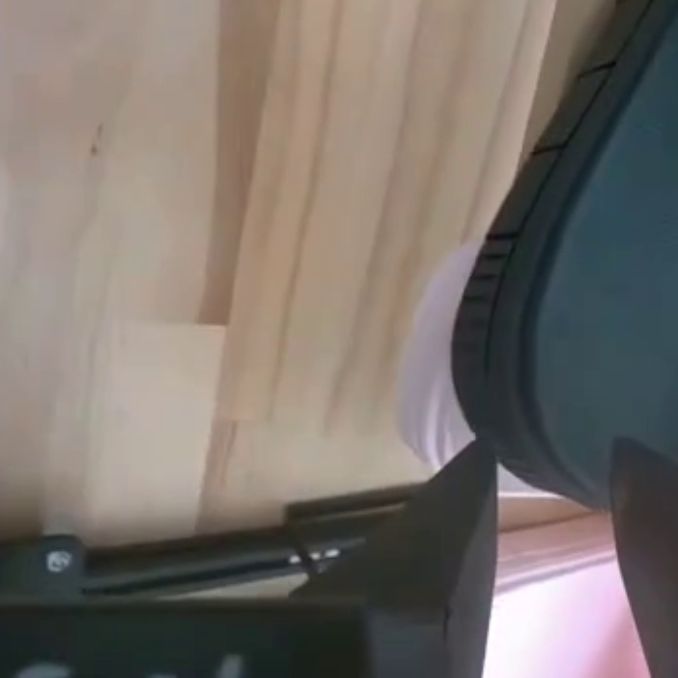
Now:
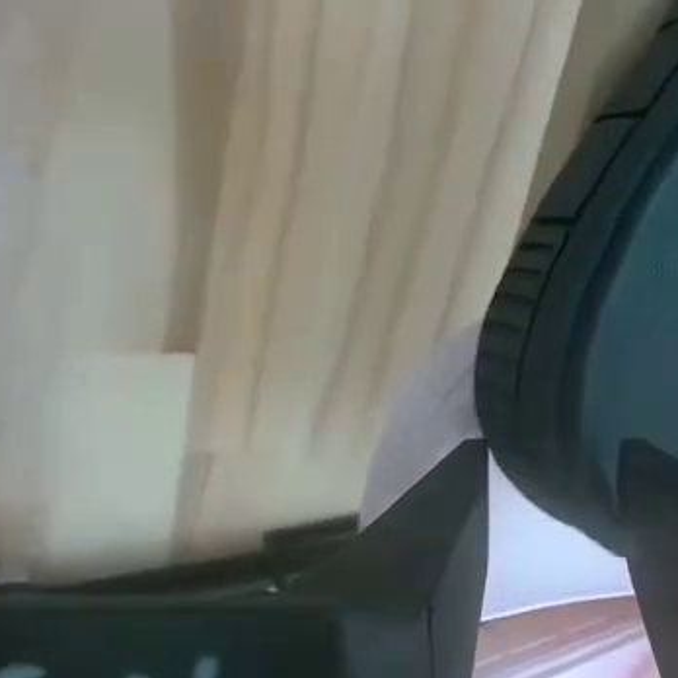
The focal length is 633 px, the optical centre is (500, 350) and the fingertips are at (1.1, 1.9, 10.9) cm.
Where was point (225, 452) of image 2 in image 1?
[249, 422]
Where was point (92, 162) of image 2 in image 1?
[144, 151]
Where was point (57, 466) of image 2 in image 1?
[102, 429]
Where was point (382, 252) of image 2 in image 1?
[391, 237]
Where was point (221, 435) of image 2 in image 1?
[246, 405]
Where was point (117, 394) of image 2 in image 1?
[156, 361]
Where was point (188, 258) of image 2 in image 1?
[222, 237]
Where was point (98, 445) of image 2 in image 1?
[138, 409]
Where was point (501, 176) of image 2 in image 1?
[496, 165]
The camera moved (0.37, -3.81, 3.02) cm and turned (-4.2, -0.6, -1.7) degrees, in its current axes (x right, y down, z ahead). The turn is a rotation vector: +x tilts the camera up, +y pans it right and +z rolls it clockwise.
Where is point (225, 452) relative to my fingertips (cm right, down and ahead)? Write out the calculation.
Same point in image 1: (249, 422)
Lens distortion: small
Without the rotation = (249, 422) rotated by (4.2, 0.6, 1.7) degrees = (257, 368)
Shift in y = 368 - 452 = -84 px
Pixels from centre = 368 - 350 = 18 px
Depth = (focal length * move down - pixels from centre * move ahead) / shift = (633 * (-3.81) - 18 * 3.02) / (-84) = (-2411.73 - 54.36) / (-84) = -2466.09 / (-84) = 29.4 cm
Right of the camera = (x - centre x) * depth / focal length = (225 - 500) * 29.4 / 633 = -12.8 cm
Down from the camera = (y - centre y) * depth / focal length = (452 - 350) * 29.4 / 633 = 4.7 cm
Offset = (right, down, depth) - fingertips = (-12.8, 4.7, 29.4) - (1.1, 1.9, 10.9) = (-13.9, 2.8, 18.5) cm
If I closed now, would that point be between the fingertips? no
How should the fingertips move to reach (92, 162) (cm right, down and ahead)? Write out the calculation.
Same point in image 1: (144, 151)
Lens distortion: small
Without the rotation = (144, 151) rotated by (4.2, 0.6, 1.7) degrees = (150, 89)
Shift in y = 89 - 162 = -73 px
Pixels from centre = 89 - 350 = -261 px
Depth = (focal length * move down - pixels from centre * move ahead) / shift = (633 * (-3.81) - (-261) * 3.02) / (-73) = (-2411.73 - (-788.22)) / (-73) = -1623.51 / (-73) = 22.2 cm
Right of the camera ≈ -14.5 cm
Down from the camera ≈ -6.7 cm
Offset = (right, down, depth) - fingertips = (-14.5, -6.7, 22.2) - (1.1, 1.9, 10.9) = (-15.6, -8.6, 11.3) cm
If I closed now, would that point be between the fingertips? no
